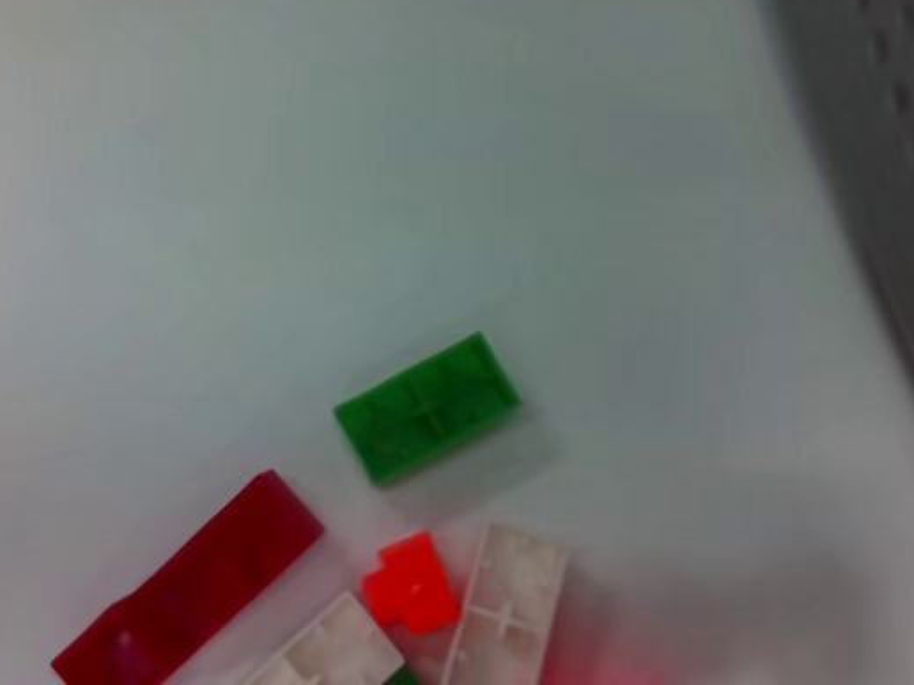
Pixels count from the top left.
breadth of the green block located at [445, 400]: 0.7 inches.
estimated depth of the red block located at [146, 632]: 7.5 inches.
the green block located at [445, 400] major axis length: 1.3 inches.
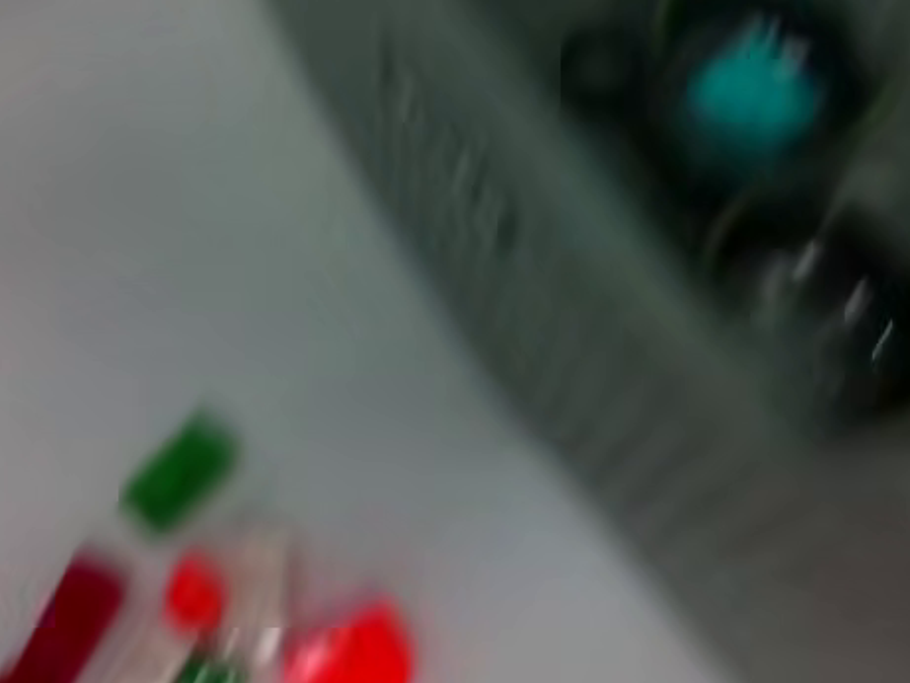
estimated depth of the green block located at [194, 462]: 13.4 inches.
